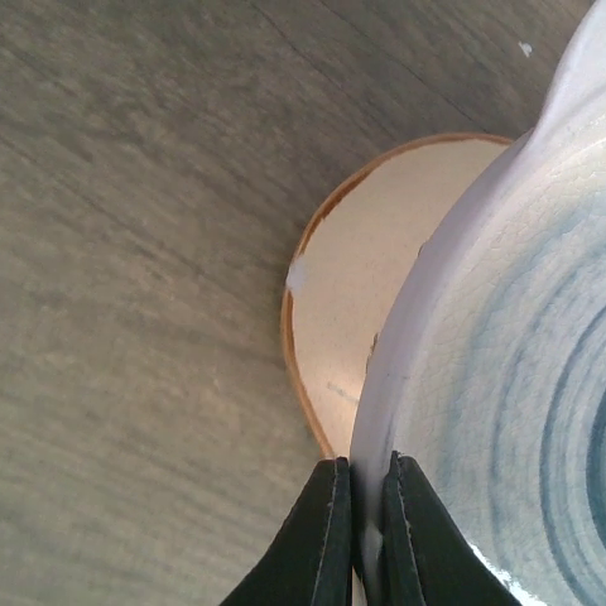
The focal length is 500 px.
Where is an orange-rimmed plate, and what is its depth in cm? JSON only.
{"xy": [360, 278], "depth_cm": 21.4}
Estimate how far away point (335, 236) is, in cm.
21.0
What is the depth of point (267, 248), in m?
0.225
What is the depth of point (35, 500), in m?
0.183
